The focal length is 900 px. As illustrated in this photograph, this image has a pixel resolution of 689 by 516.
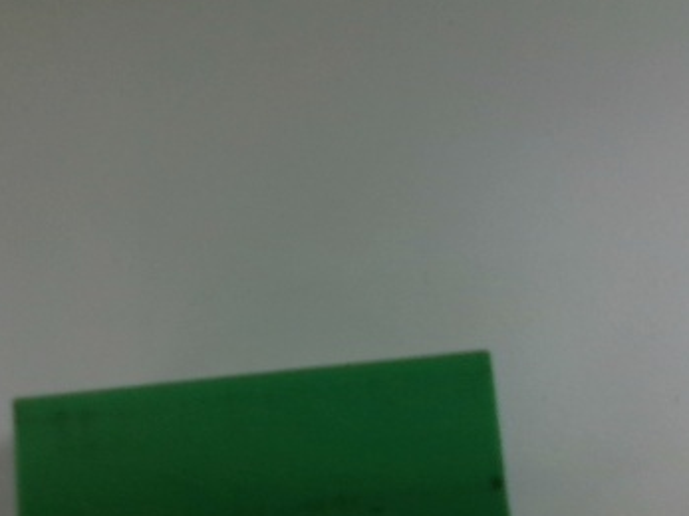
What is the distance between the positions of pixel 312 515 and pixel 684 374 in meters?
0.077

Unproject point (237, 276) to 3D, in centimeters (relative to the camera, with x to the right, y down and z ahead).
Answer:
(-1.8, 0.3, 15.7)

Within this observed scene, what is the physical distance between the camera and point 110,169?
0.525ft

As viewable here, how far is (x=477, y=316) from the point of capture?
15.3cm

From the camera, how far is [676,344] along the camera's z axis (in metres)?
0.149

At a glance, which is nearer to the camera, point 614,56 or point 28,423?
point 28,423

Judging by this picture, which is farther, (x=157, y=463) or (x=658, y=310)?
(x=658, y=310)

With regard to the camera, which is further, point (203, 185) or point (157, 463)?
point (203, 185)

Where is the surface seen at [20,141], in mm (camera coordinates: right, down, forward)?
(-56, -20, 161)

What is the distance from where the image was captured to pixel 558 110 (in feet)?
0.512

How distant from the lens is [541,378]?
0.151 m

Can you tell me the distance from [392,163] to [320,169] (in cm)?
1.3

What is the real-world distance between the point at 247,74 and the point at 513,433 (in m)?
0.078

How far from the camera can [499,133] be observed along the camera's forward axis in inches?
6.16

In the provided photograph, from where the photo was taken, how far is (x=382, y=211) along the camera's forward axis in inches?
6.15

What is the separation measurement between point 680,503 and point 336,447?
0.243ft

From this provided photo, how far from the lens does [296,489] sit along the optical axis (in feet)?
0.334

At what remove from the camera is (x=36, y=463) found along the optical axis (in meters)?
0.103

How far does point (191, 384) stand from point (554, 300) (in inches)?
2.86

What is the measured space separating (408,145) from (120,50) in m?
0.053

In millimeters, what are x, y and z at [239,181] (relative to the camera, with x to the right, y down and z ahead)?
(-18, -13, 159)
